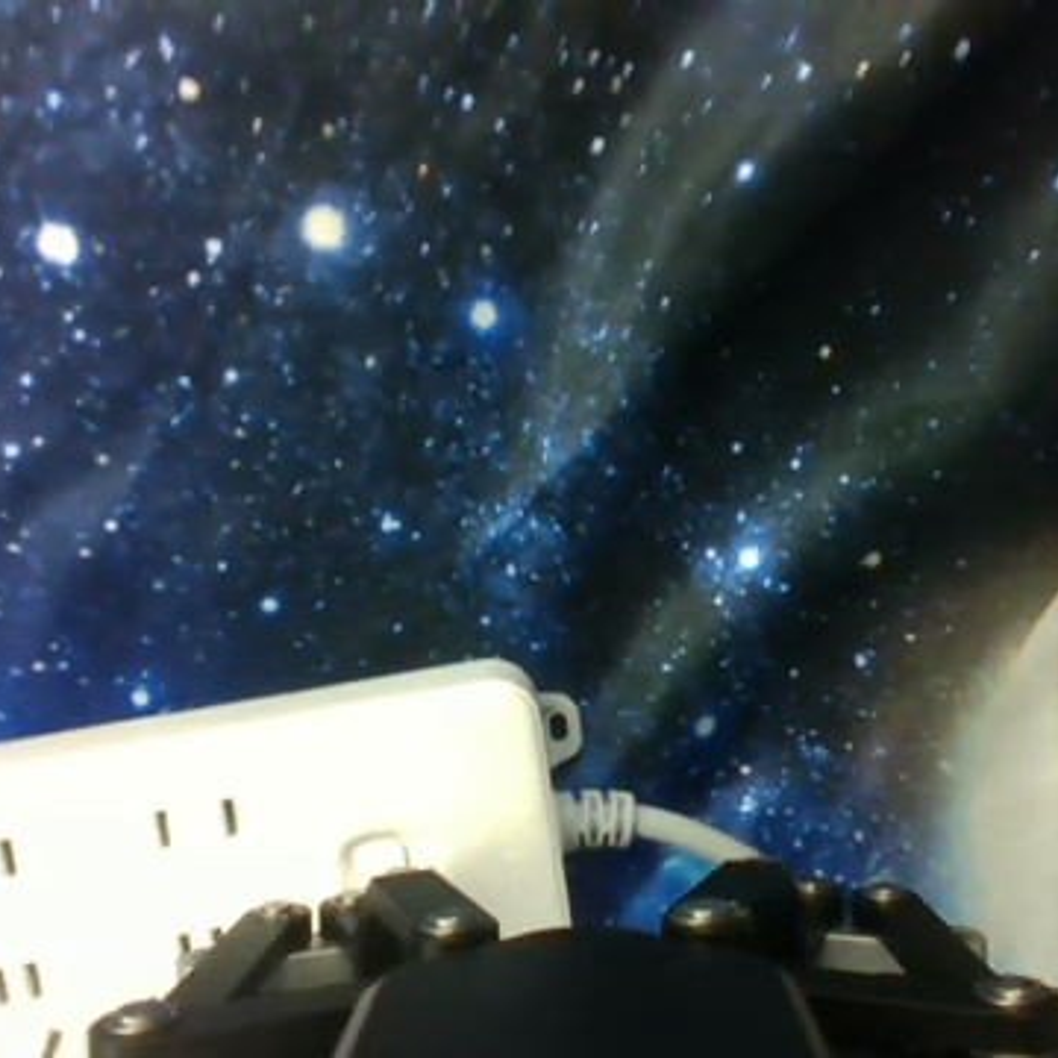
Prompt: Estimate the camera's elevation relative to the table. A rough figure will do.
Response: roughly 279 millimeters

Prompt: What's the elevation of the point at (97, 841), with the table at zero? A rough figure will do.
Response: roughly 27 millimeters

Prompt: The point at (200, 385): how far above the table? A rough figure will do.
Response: roughly 0 millimeters

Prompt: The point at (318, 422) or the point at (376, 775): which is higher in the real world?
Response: the point at (376, 775)

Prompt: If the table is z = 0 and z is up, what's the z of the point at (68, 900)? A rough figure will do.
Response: roughly 28 millimeters

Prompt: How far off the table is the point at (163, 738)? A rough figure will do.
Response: roughly 25 millimeters

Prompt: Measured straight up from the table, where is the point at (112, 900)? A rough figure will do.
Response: roughly 28 millimeters

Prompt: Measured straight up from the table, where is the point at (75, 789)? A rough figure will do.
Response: roughly 27 millimeters

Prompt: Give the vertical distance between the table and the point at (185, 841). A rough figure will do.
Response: roughly 28 millimeters

